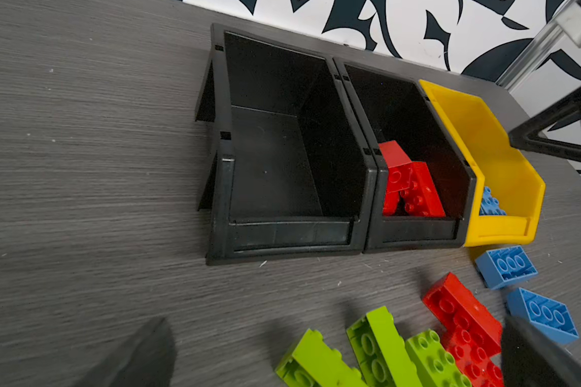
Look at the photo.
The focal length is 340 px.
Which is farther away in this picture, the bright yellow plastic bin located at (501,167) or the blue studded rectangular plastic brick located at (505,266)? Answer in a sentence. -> Measured from the camera, the farther of the bright yellow plastic bin located at (501,167) and the blue studded rectangular plastic brick located at (505,266) is the bright yellow plastic bin.
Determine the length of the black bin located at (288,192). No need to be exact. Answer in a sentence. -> The span of the black bin located at (288,192) along its longest direction is 0.19 m.
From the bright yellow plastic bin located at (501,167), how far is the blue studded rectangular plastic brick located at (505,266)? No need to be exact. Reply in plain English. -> Straight-line distance, the bright yellow plastic bin located at (501,167) to the blue studded rectangular plastic brick located at (505,266): 0.12 m.
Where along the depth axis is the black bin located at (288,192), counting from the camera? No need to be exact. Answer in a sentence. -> Measured from the camera, the black bin located at (288,192) is 0.32 m away.
